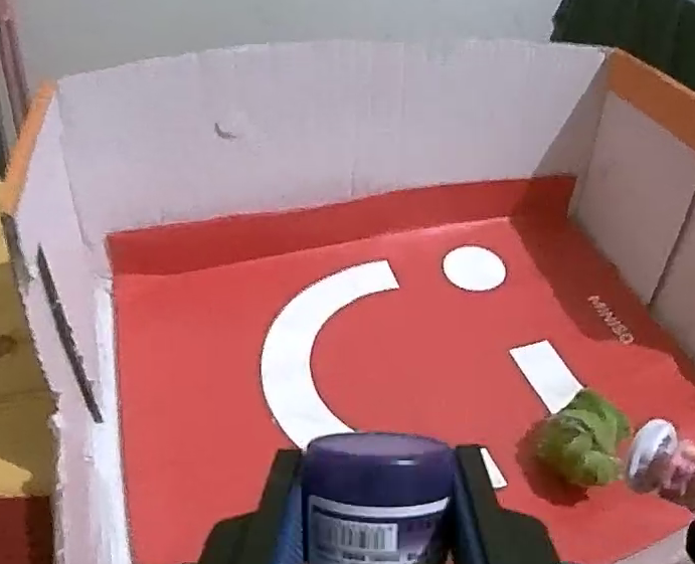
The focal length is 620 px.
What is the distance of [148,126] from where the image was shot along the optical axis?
0.257m

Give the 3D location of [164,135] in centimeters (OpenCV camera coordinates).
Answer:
(-8.2, -6.6, 26.2)

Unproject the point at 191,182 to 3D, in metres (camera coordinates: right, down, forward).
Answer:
(-0.073, -0.047, 0.280)

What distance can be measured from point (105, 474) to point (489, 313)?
0.186 metres

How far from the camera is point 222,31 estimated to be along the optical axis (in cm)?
113.9

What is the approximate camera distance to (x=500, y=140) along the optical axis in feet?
1.019

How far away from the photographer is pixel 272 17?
1.141 meters

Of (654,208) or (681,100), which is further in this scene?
(654,208)

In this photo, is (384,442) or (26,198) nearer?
(384,442)

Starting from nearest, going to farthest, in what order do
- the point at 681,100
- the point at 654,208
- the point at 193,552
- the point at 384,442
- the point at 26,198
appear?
1. the point at 384,442
2. the point at 26,198
3. the point at 193,552
4. the point at 681,100
5. the point at 654,208

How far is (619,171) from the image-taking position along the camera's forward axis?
1.025 ft

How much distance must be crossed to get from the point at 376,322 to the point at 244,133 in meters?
0.106

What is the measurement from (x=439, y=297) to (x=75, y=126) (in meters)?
0.186

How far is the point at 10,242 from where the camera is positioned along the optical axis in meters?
0.148

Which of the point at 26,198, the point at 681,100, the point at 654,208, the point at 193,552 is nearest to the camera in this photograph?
the point at 26,198

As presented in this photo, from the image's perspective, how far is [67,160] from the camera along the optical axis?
0.251m

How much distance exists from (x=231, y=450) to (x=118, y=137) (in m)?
0.143

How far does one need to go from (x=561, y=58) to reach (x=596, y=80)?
2.8 centimetres

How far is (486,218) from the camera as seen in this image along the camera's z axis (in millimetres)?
339

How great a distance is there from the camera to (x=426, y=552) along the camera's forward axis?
100mm

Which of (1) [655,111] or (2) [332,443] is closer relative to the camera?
(2) [332,443]

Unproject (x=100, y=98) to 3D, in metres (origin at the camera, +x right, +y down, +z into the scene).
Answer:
(-0.106, -0.079, 0.240)

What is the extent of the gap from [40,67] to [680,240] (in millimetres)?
1206
